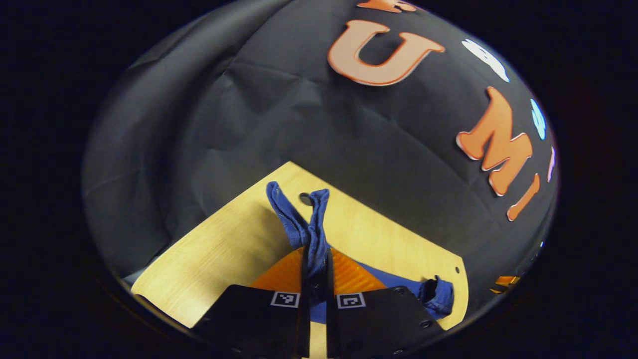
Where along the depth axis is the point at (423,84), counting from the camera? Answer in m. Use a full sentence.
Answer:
The distance from the camera to the point at (423,84) is 0.190 meters.
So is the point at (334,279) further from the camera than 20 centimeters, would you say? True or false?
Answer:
false
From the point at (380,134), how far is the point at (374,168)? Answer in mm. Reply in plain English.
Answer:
Straight-line distance, the point at (380,134) to the point at (374,168): 93 millimeters.
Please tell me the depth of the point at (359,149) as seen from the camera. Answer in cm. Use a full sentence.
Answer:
From where the picture was taken, the point at (359,149) is about 34.1 centimeters away.
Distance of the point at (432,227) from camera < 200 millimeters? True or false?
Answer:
false
